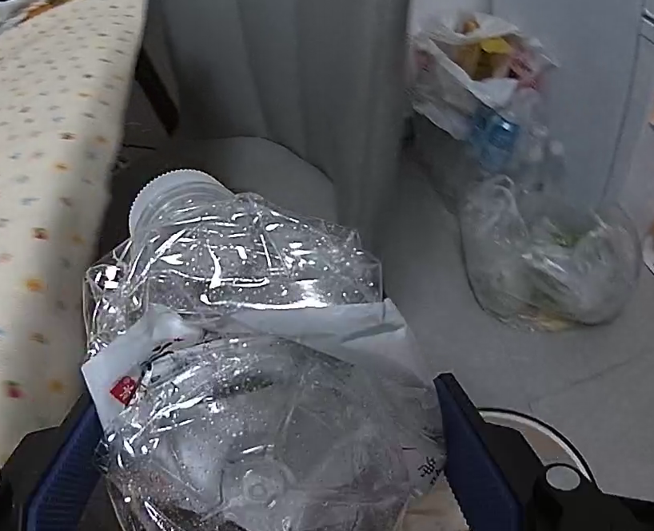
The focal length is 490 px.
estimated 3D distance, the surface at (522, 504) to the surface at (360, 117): 391 millimeters
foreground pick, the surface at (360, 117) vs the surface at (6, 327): The surface at (6, 327)
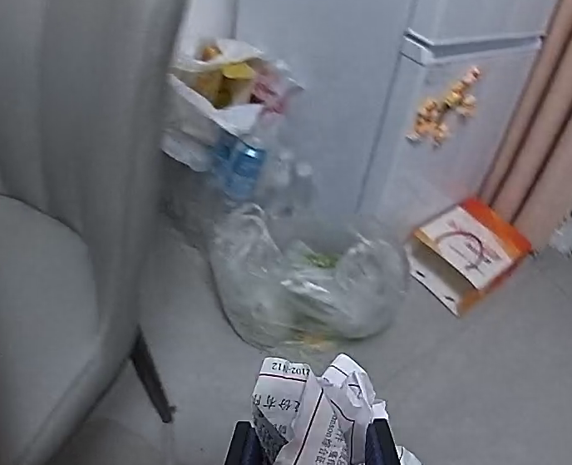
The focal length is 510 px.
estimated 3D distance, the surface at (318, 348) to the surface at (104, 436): 454 millimeters
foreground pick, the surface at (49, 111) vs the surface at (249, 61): The surface at (49, 111)
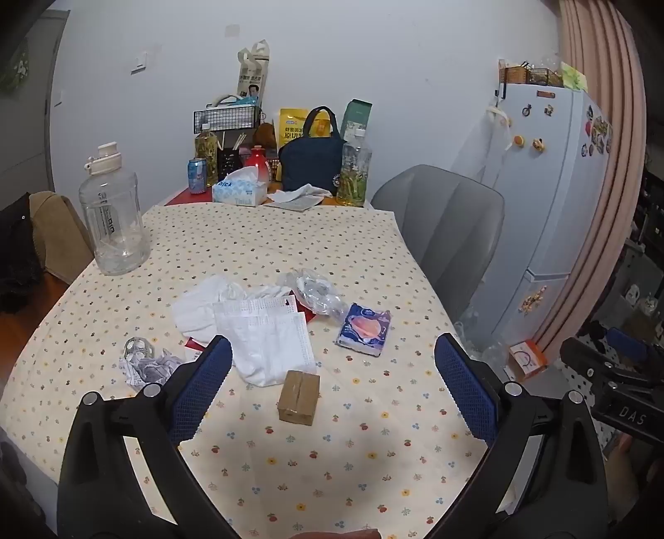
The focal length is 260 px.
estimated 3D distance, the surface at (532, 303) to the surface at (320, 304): 1193 millimeters
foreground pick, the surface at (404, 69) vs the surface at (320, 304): The surface at (320, 304)
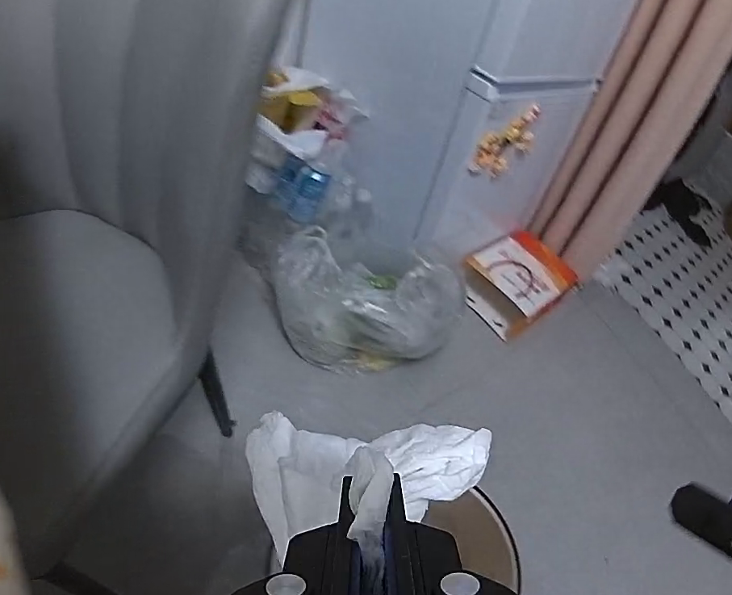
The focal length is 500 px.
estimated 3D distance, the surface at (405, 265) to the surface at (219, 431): 473 millimeters
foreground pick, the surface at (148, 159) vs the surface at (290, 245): The surface at (148, 159)
